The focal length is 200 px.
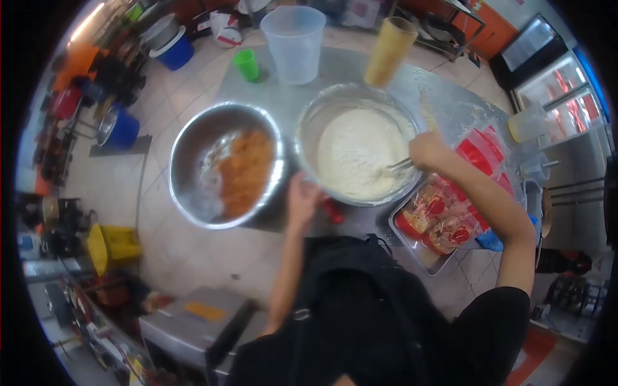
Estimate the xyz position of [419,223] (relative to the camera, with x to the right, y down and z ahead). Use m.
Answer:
(0.313, 0.069, 0.558)

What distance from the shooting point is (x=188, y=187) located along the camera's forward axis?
1.711 ft

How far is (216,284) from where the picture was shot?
1.410 metres

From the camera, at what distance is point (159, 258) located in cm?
153.2

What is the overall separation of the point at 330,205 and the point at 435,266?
49.1 centimetres

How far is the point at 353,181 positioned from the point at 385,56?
0.433 metres

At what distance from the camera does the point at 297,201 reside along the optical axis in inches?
18.48

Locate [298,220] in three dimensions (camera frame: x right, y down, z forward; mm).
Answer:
(-48, 46, 454)

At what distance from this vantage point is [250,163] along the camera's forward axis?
59.6 cm

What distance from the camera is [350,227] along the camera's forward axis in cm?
63.6

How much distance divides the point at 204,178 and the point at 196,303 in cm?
80.2

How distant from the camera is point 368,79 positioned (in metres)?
0.613

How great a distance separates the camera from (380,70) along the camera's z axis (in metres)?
0.554

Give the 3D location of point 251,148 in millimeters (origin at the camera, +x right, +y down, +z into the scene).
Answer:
(-218, -170, 596)

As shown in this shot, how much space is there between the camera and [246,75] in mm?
597

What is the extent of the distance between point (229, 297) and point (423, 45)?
3036 millimetres

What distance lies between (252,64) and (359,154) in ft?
1.650
